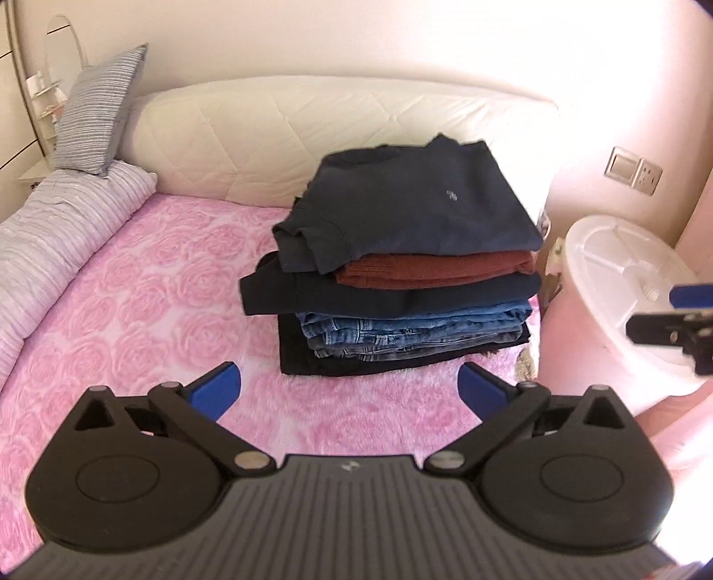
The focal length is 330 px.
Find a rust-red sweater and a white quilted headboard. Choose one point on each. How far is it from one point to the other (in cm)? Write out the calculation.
Rust-red sweater: at (428, 270), depth ≈ 33.9 cm
White quilted headboard: at (312, 130), depth ≈ 62.9 cm
Offset across the image ≈ 35.6 cm
Depth offset = 62.9 − 33.9 = 29.0 cm
Total distance = √(offset across the image² + depth offset²) = √(35.6² + 29.0²) = 45.9 cm
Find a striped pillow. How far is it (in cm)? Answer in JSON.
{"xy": [98, 121], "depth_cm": 62.3}
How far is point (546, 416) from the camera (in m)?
0.079
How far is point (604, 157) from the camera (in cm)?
56.7
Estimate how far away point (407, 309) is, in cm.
34.8
